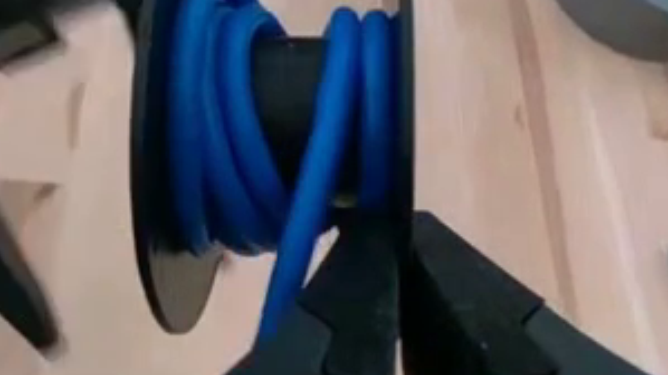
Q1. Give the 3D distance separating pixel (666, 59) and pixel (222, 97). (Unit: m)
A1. 0.456 metres

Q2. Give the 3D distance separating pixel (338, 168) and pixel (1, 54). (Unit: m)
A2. 0.130 metres

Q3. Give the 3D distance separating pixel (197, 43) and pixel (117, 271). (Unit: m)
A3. 0.255 metres

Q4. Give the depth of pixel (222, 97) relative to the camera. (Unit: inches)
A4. 4.6 inches

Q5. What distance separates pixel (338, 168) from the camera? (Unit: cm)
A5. 10.8 centimetres

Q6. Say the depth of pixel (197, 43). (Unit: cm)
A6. 11.6 centimetres

